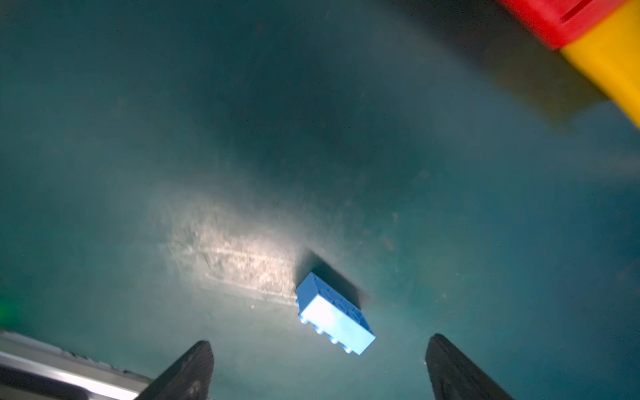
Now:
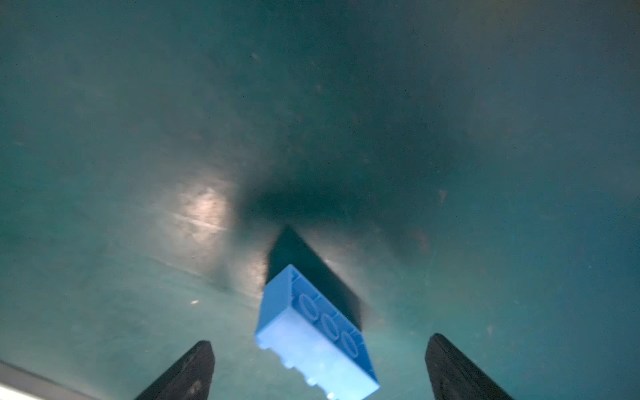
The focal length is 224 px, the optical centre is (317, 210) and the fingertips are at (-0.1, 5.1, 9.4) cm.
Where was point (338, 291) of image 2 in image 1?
[342, 285]
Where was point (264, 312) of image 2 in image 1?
[301, 302]
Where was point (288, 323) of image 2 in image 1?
[318, 304]
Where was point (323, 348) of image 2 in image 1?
[340, 317]
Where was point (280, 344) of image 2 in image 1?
[314, 318]
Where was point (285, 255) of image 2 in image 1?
[307, 267]
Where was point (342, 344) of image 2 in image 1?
[350, 315]
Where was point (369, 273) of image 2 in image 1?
[360, 270]
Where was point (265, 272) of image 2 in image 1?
[295, 280]
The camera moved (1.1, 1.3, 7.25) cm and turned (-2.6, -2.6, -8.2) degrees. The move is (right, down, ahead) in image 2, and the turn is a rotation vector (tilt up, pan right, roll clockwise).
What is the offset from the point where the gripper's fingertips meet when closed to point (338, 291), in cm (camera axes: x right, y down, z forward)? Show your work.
In image 1: (342, 285)
Lens distortion: small, but non-square pixels can throw off triangulation
Depth ≈ 12.6 cm
Right of the camera ≈ 1.2 cm
Down from the camera ≈ 4.3 cm
From the fingertips = (right, down, depth) - fingertips = (1.2, 4.3, 12.6) - (-0.1, 5.1, 9.4) = (1.3, -0.8, 3.2) cm
Would closing now pinch that exact spot? no
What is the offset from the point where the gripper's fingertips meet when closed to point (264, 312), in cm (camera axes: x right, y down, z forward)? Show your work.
In image 1: (301, 302)
Lens distortion: small, but non-square pixels can throw off triangulation
Depth ≈ 9.9 cm
Right of the camera ≈ -2.3 cm
Down from the camera ≈ 4.2 cm
From the fingertips = (right, down, depth) - fingertips = (-2.3, 4.2, 9.9) - (-0.1, 5.1, 9.4) = (-2.2, -0.9, 0.5) cm
Would closing now pinch that exact spot? maybe
